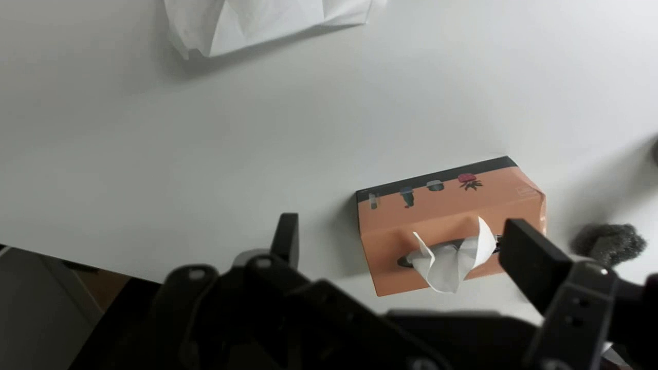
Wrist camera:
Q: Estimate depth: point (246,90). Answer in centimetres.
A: About 53.9 centimetres.
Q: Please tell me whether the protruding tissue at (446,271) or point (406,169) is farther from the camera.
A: Farther: point (406,169)
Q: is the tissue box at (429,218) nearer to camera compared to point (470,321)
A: No.
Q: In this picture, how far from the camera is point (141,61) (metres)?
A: I'd estimate 0.524 metres.
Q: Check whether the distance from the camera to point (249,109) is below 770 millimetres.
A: Yes.
